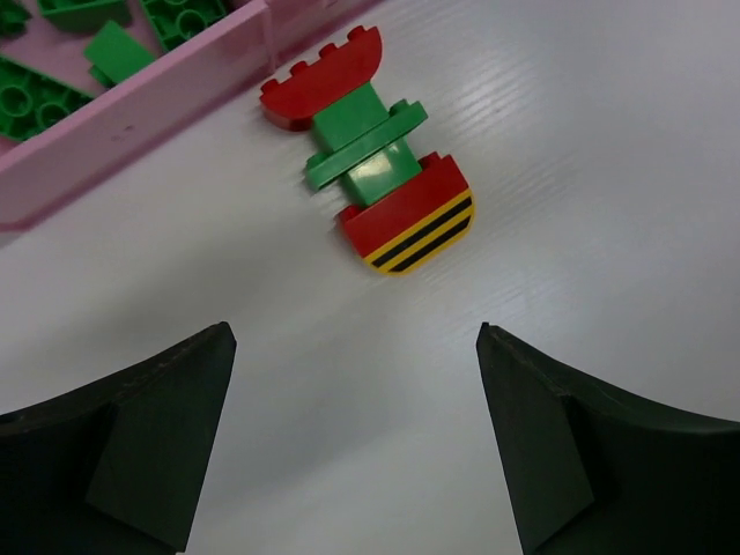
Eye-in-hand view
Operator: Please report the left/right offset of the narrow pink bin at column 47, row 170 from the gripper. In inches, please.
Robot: Left by 4.7 inches
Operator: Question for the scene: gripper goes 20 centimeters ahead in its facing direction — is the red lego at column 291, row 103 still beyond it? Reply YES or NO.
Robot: NO
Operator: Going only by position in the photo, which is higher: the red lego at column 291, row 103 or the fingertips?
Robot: The red lego at column 291, row 103
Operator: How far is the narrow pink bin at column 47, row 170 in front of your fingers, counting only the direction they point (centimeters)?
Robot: 6.4 centimeters
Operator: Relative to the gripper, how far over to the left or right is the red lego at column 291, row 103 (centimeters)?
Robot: Left by 3.0 centimeters
